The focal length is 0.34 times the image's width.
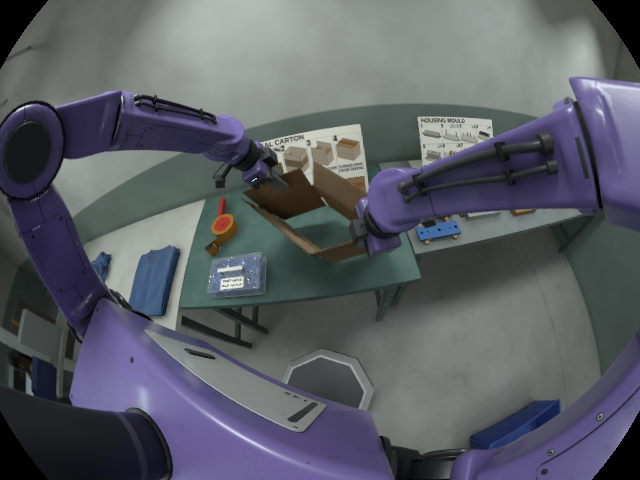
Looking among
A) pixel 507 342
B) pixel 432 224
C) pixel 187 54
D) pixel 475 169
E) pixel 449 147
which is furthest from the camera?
pixel 507 342

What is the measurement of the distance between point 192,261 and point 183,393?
85.9 centimetres

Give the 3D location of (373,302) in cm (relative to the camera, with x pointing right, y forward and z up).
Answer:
(36.2, 141.0, -42.3)

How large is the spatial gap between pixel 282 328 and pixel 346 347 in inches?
17.85

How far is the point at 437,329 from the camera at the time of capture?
1216 millimetres

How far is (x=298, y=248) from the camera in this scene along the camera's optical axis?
782 mm

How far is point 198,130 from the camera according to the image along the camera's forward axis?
26.3cm

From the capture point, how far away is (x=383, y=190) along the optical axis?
0.25 meters

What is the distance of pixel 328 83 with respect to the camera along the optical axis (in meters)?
0.66

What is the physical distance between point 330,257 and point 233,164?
325 mm

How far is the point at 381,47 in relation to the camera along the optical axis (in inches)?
21.31

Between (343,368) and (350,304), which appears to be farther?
(350,304)

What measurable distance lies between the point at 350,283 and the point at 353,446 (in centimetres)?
57.4

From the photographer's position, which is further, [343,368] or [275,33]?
[343,368]

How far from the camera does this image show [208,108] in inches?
26.61

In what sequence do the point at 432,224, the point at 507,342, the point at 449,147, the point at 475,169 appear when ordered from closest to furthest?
the point at 475,169, the point at 432,224, the point at 449,147, the point at 507,342

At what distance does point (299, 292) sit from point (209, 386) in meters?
0.55

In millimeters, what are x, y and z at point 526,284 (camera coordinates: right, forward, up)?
(1692, 1194, -365)

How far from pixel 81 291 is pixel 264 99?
812 millimetres

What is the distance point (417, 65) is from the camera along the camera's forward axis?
588 millimetres

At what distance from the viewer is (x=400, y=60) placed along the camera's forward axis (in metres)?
0.58

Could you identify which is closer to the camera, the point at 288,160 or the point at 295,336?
the point at 288,160

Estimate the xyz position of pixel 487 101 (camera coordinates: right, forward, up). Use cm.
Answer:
(79.4, 66.9, 65.6)
